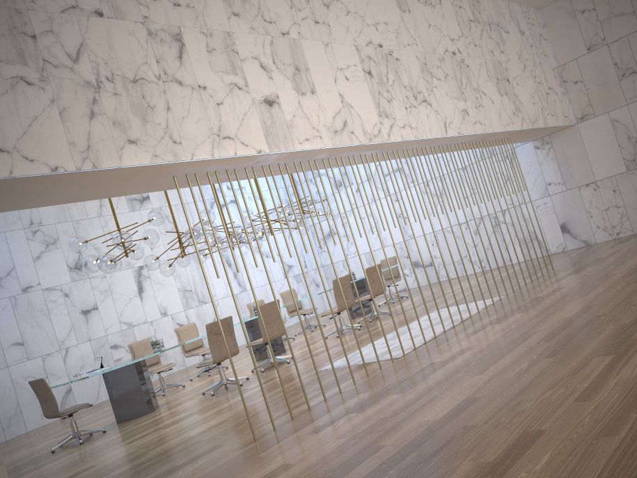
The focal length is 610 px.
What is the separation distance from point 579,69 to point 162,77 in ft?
32.8

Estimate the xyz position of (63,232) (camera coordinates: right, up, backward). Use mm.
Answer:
(-5254, 142, -12697)

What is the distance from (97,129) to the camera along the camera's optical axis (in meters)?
4.72

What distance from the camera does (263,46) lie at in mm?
6329

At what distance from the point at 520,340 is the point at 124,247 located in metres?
5.72

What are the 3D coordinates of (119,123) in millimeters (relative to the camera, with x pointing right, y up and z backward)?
(-1570, 913, -4871)

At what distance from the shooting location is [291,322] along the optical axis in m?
16.6

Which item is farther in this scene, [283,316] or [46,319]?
[283,316]

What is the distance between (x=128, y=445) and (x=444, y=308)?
5352 mm

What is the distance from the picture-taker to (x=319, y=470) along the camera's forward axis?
4.07 m

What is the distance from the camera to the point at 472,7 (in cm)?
1037

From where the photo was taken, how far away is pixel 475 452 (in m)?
3.53

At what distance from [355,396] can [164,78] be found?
11.2 ft

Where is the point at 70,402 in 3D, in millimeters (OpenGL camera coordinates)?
(-4822, -3171, -11909)

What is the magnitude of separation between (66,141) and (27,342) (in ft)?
27.7

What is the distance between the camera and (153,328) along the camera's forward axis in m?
13.6

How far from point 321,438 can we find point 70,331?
29.4 ft

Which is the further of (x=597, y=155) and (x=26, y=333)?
(x=597, y=155)

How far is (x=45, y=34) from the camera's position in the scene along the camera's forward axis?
461 cm

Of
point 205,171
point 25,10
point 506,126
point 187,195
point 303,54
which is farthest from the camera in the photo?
point 187,195

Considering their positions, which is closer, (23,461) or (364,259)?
(23,461)

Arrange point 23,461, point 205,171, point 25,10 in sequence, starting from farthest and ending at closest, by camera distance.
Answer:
point 23,461 > point 205,171 > point 25,10

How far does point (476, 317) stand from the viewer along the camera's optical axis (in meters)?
8.30
